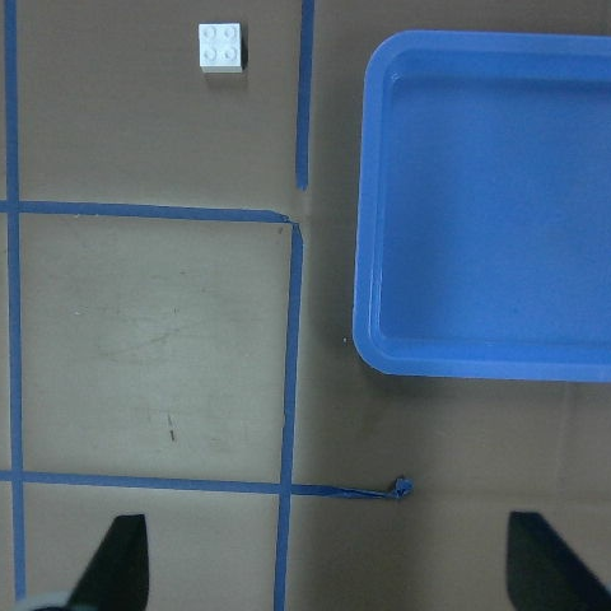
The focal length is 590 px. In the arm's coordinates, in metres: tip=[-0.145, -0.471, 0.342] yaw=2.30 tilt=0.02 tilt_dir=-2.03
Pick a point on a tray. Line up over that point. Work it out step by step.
Tray: pixel (522, 203)
Where the gripper would land: (305, 336)
Offset right in the image ≈ 0.182 m
Offset up in the image ≈ 0.109 m
Image right, in the arm's axes = (cos(yaw), sin(yaw)) = (cos(2.30), sin(2.30)) = (-0.666, 0.746)
Image up, in the arm's axes = (-sin(yaw), cos(yaw)) = (-0.746, -0.666)
Move = offset right * image right + offset up * image up = 0.182 * (-0.666, 0.746) + 0.109 * (-0.746, -0.666) = (-0.203, 0.063) m
Goal = tip + move = (-0.145, -0.471) + (-0.203, 0.063) = (-0.348, -0.408) m
Distance to move = sqrt((-0.203)^2 + 0.063^2) = 0.213 m
Lined up before moving (within 0.02 m)? 0.213 >= 0.02, so no
